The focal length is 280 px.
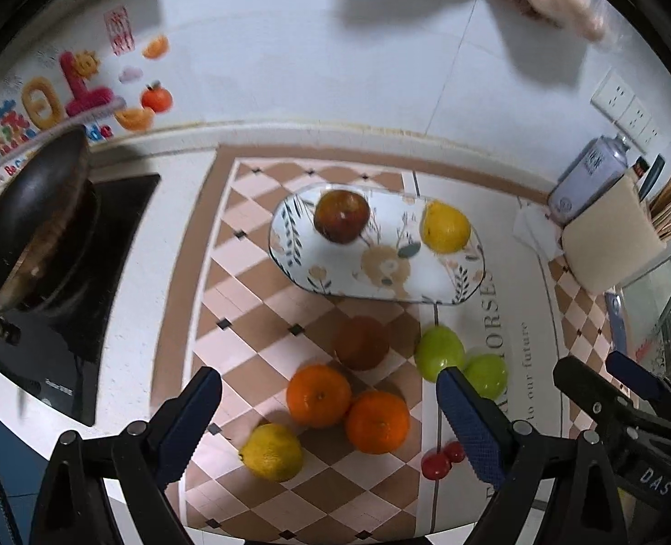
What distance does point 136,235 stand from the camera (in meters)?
0.335

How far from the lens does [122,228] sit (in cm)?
33.3

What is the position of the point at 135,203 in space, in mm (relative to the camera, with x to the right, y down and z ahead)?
(-318, -116, 355)

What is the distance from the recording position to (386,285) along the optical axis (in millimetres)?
325

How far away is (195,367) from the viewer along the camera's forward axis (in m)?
0.270

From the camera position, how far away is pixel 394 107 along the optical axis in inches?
14.64

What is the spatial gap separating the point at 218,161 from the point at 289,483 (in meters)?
0.463

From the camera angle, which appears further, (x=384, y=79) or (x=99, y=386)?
(x=384, y=79)

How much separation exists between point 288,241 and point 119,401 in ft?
0.971

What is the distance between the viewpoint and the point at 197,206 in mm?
363

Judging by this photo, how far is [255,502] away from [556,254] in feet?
1.922

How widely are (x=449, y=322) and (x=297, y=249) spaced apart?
0.208 m

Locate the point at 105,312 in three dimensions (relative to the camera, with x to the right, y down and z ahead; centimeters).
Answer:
(-30.6, 4.9, 27.6)

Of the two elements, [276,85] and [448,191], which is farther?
[448,191]

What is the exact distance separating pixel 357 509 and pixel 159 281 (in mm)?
363

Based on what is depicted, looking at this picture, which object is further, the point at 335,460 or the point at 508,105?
the point at 508,105

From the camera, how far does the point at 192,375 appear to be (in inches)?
10.46

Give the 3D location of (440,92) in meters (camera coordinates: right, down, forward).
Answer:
(0.157, -0.270, 0.333)

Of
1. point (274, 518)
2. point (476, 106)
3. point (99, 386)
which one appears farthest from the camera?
point (476, 106)

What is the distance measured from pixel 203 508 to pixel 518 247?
576 mm

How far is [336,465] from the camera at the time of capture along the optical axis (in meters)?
0.241

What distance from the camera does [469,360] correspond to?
304mm

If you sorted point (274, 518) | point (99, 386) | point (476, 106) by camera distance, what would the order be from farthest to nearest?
point (476, 106), point (99, 386), point (274, 518)
